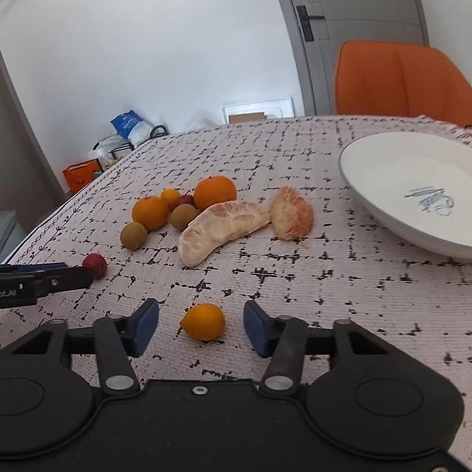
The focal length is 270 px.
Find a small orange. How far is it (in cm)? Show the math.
Pixel: (151, 212)
Endpoints: (137, 202), (166, 222)
Span in the image = √((166 - 137)² + (222 - 202)²) = 35 px
True span ≈ 3.7 cm
Depth = focal length × true span / span in the image = 270 × 3.7 / 35 = 28.5 cm
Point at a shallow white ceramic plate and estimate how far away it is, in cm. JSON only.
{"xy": [419, 184], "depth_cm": 20.9}
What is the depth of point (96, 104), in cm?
197.3
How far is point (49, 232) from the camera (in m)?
0.37
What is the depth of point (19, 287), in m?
0.15
